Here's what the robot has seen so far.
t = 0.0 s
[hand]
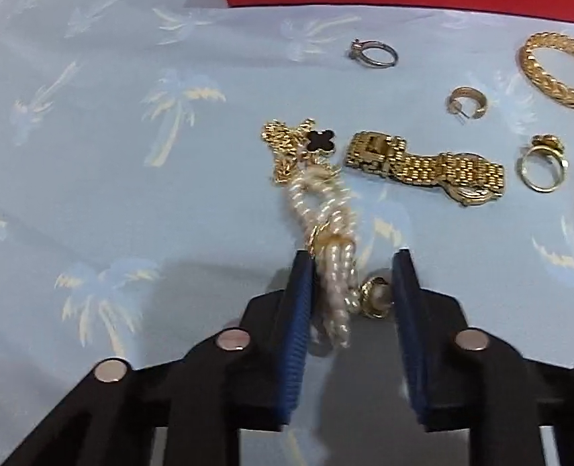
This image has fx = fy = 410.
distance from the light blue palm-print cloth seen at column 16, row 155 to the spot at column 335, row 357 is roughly 17 centimetres
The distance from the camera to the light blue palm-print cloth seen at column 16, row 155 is 17 centimetres.
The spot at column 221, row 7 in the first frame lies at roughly 22 centimetres from the camera.
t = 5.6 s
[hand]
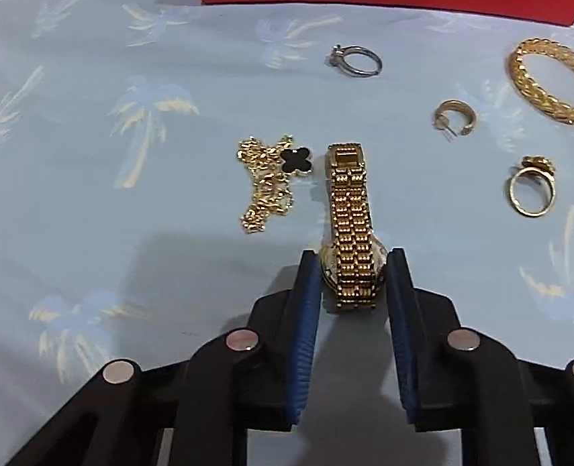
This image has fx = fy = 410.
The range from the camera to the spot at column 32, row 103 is 17 centimetres.
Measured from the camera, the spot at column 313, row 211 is 14 centimetres away.
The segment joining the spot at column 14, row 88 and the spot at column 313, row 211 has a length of 18 centimetres.
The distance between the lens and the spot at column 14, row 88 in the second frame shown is 18 centimetres.
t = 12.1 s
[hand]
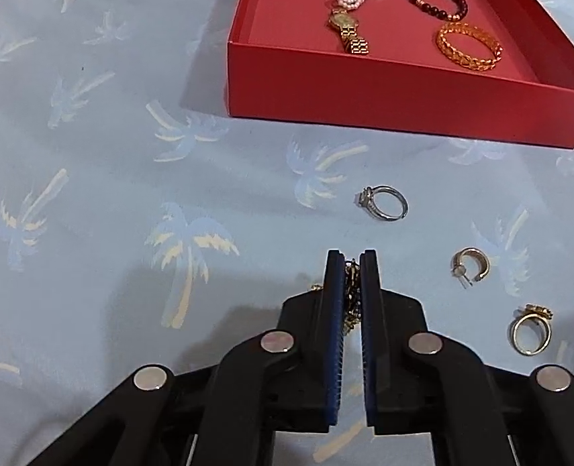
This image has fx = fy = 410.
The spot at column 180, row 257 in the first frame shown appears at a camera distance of 14 centimetres.
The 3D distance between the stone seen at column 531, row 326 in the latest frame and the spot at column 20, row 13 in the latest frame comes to 44 centimetres.
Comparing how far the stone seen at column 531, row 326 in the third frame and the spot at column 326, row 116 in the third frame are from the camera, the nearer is the stone seen at column 531, row 326 in the third frame.
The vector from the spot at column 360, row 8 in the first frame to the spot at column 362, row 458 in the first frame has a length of 22 centimetres.
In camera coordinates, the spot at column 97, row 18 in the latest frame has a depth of 27 centimetres.
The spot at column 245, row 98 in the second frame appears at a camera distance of 17 centimetres.
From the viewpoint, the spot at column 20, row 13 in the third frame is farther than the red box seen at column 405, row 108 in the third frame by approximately 6 centimetres.
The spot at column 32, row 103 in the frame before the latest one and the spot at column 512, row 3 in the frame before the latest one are 27 centimetres apart.
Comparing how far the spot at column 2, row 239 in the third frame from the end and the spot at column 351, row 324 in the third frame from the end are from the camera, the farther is the spot at column 2, row 239 in the third frame from the end.
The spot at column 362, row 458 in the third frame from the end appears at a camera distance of 10 centimetres.
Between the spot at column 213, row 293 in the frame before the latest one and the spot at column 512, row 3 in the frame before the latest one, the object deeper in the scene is the spot at column 512, row 3 in the frame before the latest one.
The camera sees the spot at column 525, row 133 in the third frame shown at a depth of 22 centimetres.
